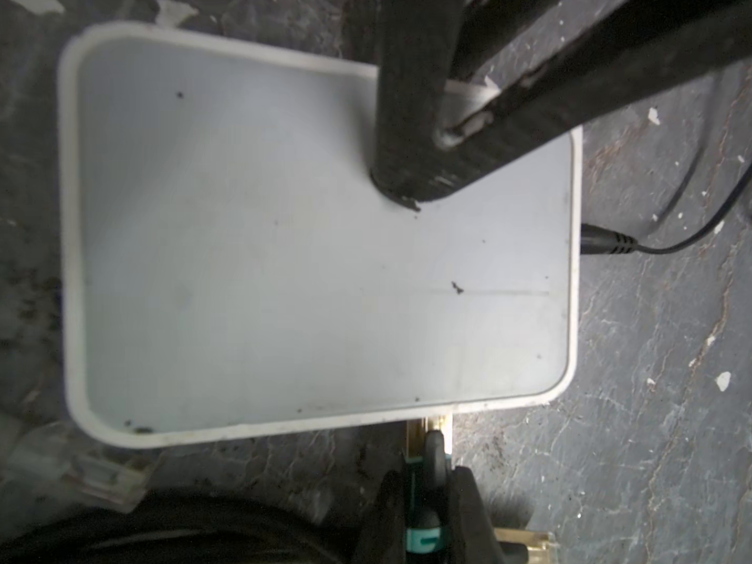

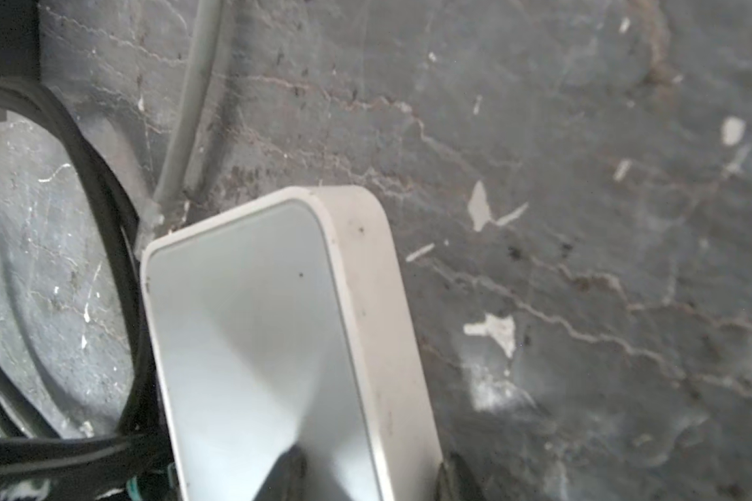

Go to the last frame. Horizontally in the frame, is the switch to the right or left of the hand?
Left
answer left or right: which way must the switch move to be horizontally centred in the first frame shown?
Right
